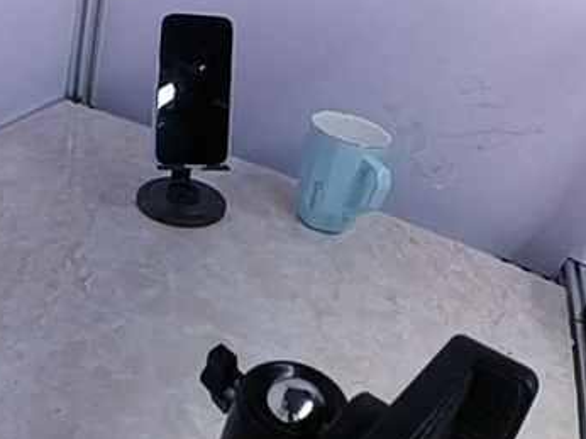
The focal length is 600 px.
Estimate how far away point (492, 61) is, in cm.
64.6
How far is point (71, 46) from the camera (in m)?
0.761
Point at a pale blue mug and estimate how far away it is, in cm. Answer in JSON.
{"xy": [344, 178], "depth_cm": 58.0}
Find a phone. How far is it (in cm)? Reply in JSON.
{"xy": [193, 43], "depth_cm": 51.4}
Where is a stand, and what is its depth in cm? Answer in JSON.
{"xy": [175, 200], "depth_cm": 59.4}
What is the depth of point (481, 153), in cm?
71.0
